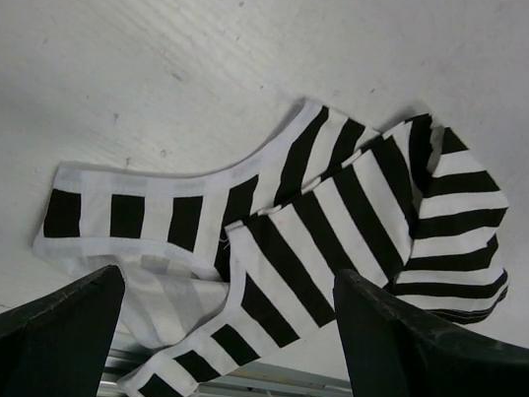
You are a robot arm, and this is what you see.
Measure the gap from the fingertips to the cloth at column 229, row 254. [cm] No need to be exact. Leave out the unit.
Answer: 14
